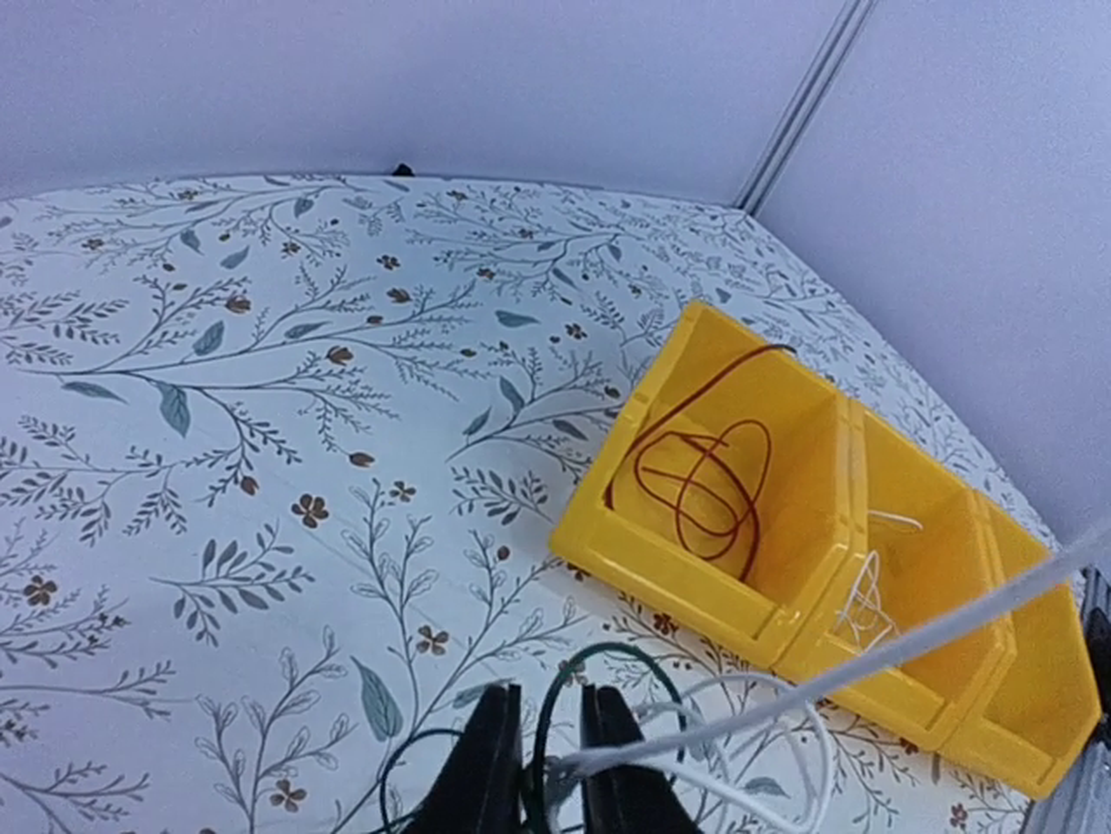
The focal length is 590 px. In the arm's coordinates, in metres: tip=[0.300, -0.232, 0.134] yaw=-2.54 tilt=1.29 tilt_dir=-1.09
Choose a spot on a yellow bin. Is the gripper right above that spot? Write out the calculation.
Yellow bin: pixel (618, 534)
Going straight down, the gripper lands at: (417, 802)
Gap right in the image: about 0.066 m
Gap up in the image: about 0.111 m
Image right, in the arm's axes = (cos(yaw), sin(yaw)) = (cos(-2.54), sin(-2.54)) = (-0.824, -0.566)
Image up, in the arm's axes = (-sin(yaw), cos(yaw)) = (0.566, -0.824)
Move = gap right * image right + gap up * image up = 0.066 * (-0.824, -0.566) + 0.111 * (0.566, -0.824) = (0.008, -0.129) m
Target = tip + move = (0.300, -0.232) + (0.008, -0.129) = (0.308, -0.361) m
Length of the move = sqrt(0.008^2 + (-0.129)^2) = 0.129 m
Lined up (within 0.02 m)? 0.129 >= 0.02, so no
